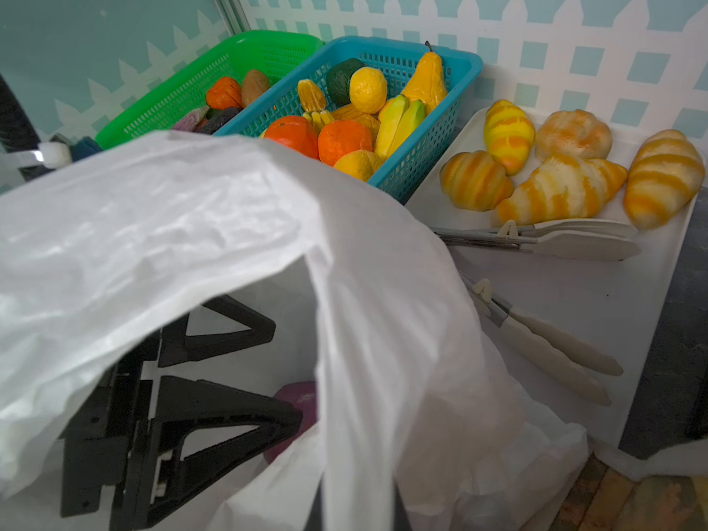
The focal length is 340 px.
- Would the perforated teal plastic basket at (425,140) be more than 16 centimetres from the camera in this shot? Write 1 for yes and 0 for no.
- 1
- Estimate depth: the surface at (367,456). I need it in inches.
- 2.8 inches
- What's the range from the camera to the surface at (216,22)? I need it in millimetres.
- 684 millimetres
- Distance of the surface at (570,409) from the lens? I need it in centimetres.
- 27.7 centimetres
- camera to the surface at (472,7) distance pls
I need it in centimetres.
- 42.1 centimetres
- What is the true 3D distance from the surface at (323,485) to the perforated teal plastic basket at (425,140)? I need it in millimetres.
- 376 millimetres
